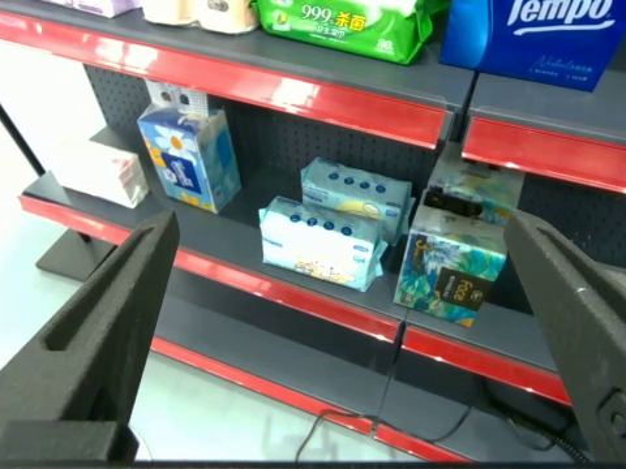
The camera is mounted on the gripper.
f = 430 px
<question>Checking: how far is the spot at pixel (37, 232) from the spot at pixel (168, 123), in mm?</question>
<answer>1085 mm</answer>
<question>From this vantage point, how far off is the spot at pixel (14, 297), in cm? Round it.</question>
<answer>134 cm</answer>
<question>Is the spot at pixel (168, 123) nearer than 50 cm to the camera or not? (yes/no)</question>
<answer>no</answer>
